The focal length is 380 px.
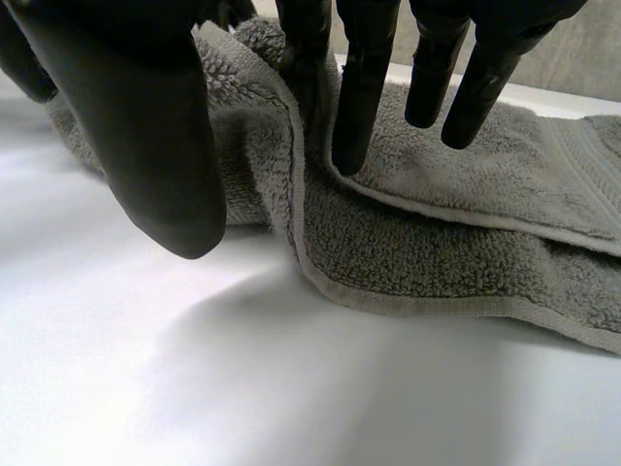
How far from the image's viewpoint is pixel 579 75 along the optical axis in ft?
1.879

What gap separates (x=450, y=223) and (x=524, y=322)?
5.3 centimetres

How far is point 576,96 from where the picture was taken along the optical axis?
1.886ft

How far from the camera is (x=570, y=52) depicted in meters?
0.572

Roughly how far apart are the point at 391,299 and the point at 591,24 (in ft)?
2.097

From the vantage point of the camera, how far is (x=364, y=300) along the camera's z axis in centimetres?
14.0

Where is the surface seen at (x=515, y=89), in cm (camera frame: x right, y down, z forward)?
(32.2, -21.6, 58.6)

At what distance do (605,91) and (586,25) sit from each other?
0.325 feet

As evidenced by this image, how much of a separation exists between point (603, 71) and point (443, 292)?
61.3cm

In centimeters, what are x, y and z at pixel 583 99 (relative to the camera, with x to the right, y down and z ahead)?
(40.6, -19.1, 55.5)

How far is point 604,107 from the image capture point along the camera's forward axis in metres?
0.514

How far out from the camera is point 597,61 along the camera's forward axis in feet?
1.818

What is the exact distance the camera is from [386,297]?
5.58 inches

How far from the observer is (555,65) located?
590 millimetres

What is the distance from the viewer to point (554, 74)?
595mm

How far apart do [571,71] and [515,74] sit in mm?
80

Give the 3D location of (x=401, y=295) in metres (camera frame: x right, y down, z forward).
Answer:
(0.035, 0.025, 0.142)
